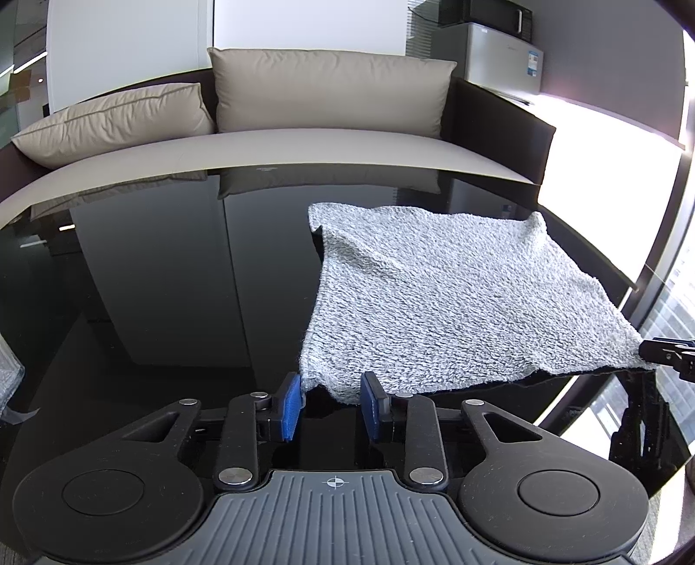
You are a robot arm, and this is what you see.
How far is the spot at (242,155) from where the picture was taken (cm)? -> Somewhere near 74.0 cm.
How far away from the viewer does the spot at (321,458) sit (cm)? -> I'd estimate 15.0 cm.
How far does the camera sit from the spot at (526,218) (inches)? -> 16.1 in.
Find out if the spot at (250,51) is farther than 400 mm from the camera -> Yes.
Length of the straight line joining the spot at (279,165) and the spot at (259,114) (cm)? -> Straight line: 75.3 cm.
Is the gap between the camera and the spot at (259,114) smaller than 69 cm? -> No.
